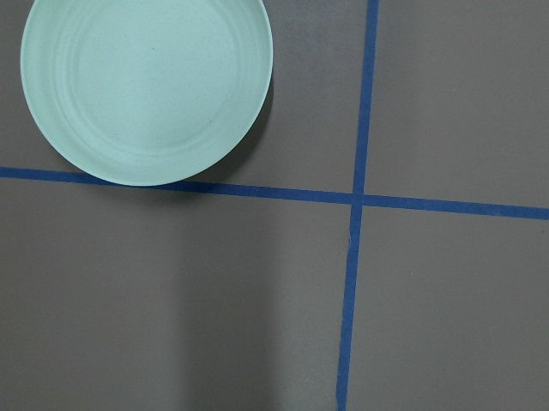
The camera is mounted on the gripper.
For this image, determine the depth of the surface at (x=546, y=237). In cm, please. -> 35.2
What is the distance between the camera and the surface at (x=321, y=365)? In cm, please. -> 36.6
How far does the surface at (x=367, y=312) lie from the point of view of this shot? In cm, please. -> 36.3
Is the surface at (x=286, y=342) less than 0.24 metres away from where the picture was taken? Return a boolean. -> false
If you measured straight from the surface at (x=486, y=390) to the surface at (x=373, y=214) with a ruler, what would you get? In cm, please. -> 18.9
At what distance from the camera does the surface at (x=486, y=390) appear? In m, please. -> 0.356
